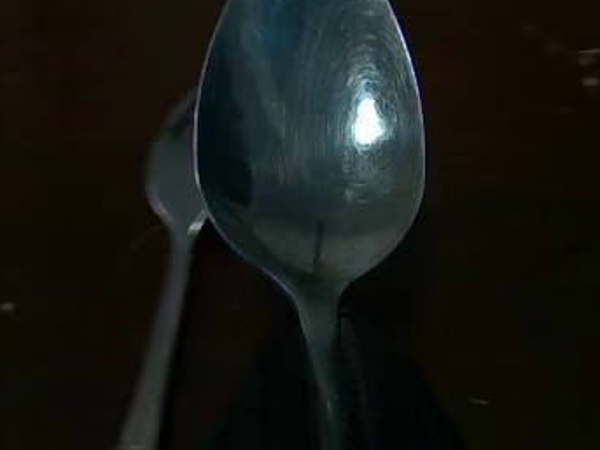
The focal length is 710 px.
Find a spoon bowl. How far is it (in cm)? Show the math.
Pixel: (308, 116)
Opposite edges: (195, 121), (422, 121)
Apparent span = 422 - 195 = 227 px
Real span ≈ 4.0 cm
Depth = focal length * real span / apparent span = 710 * 4.0 / 227 = 12.5 cm
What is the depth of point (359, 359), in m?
0.09
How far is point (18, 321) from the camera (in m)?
0.16
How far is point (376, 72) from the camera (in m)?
0.12
